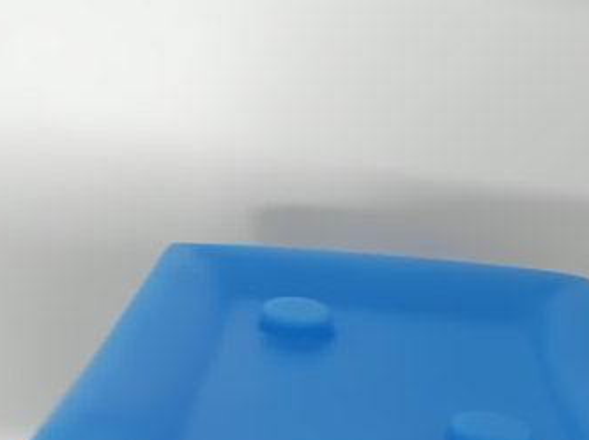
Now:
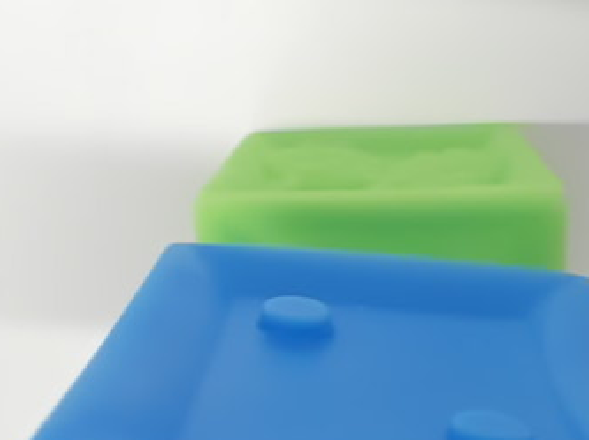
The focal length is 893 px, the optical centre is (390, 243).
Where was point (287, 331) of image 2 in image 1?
moved
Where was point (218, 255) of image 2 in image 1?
moved
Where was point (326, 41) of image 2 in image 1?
out of view
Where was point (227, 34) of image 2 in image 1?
out of view
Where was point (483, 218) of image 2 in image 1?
out of view
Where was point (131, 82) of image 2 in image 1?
out of view
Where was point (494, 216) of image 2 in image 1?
out of view
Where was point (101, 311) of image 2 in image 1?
out of view
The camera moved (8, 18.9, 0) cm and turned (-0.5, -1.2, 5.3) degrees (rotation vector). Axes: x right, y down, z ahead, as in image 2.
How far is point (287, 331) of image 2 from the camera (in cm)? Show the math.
In image 1: it moved, so can't triangulate
Depth ≈ 9.3 cm
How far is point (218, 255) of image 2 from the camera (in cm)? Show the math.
In image 1: it moved, so can't triangulate
Depth ≈ 10.7 cm
